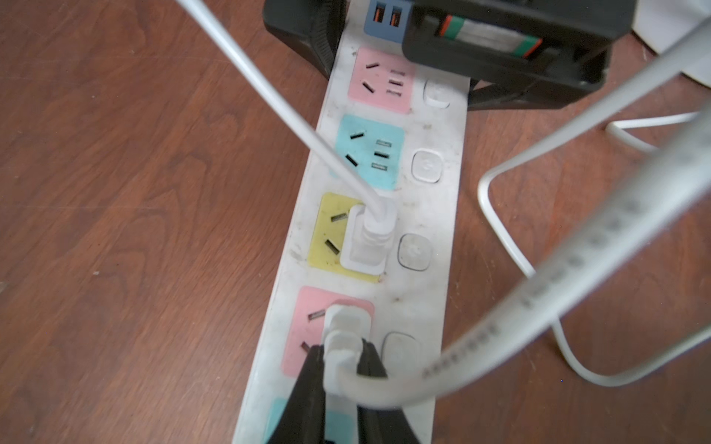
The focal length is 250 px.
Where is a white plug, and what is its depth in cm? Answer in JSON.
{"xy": [344, 316], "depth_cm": 10.1}
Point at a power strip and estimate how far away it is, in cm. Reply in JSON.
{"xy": [406, 296], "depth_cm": 10.9}
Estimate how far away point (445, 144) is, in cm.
12.6
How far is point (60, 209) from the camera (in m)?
0.135
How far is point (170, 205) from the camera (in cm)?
14.1
